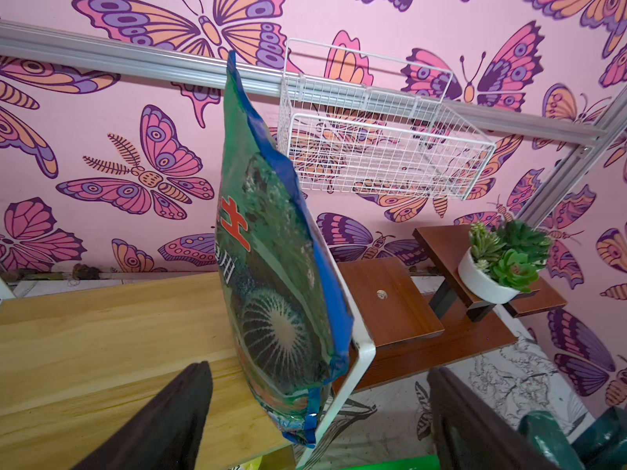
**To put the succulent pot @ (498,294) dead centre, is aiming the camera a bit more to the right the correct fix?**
yes

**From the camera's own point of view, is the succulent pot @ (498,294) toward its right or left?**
right

